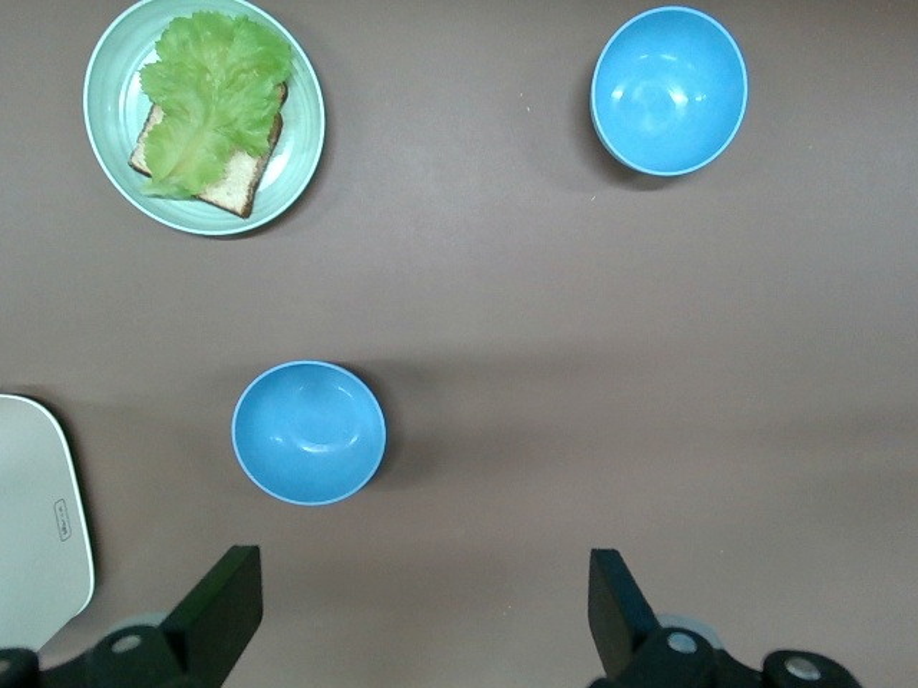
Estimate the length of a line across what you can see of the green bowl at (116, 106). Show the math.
True size: about 19.9 cm
Opposite edges: (85, 118), (324, 118)
Size in the image = 324 - 85 = 239 px
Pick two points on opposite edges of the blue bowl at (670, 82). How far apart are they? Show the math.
True size: about 13.1 cm
Opposite edges: (591, 91), (746, 91)
Size in the image = 746 - 591 = 155 px
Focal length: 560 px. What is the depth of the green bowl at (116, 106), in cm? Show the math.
Depth = focal length * true size / size in the image = 560 * 19.9 / 239 = 46.6 cm
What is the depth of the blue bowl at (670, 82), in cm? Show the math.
Depth = focal length * true size / size in the image = 560 * 13.1 / 155 = 47.3 cm
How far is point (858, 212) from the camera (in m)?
0.542
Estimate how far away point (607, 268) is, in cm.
53.7
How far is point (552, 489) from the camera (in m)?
0.572
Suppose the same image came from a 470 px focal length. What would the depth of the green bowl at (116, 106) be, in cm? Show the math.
Depth = focal length * true size / size in the image = 470 * 19.9 / 239 = 39.1 cm
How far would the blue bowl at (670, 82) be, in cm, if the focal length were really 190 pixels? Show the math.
Depth = focal length * true size / size in the image = 190 * 13.1 / 155 = 16.1 cm
